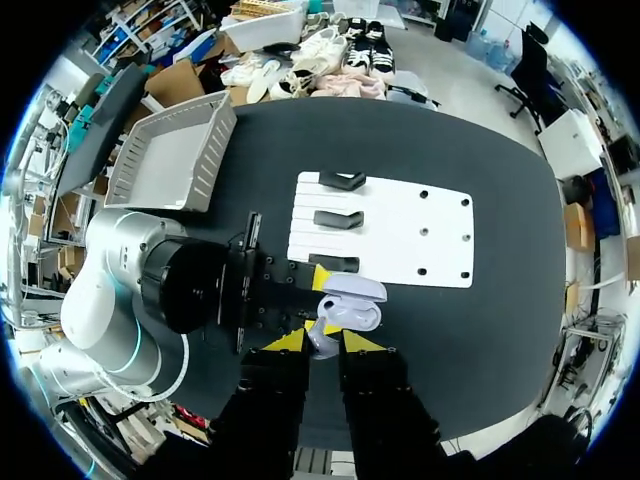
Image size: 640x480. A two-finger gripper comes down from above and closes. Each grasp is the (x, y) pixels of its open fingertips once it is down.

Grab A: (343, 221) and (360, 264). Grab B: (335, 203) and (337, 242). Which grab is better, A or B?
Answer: B

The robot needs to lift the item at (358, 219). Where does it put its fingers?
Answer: [[338, 237], [339, 209]]

